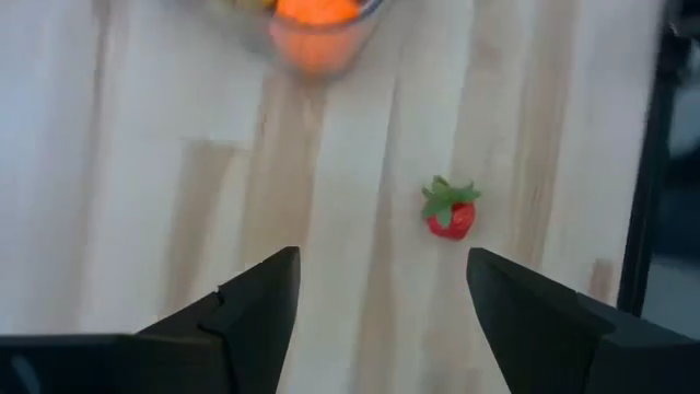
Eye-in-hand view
1. Pixel (463, 259) and pixel (574, 347): which of them is farther from the lens?
Pixel (463, 259), I'd say.
2. Compare the depth of pixel (267, 327) and pixel (51, 30). Which is farther?
It would be pixel (51, 30).
3. Between pixel (529, 185) and pixel (463, 259), how far is it? Round it.
Somewhere around 7cm.
4. I need to know: is pixel (529, 185) nearer the camera than pixel (505, 371) is? Yes or no?
No
5. Depth of pixel (187, 266) from the viewer? Round it.
It's 23cm away.
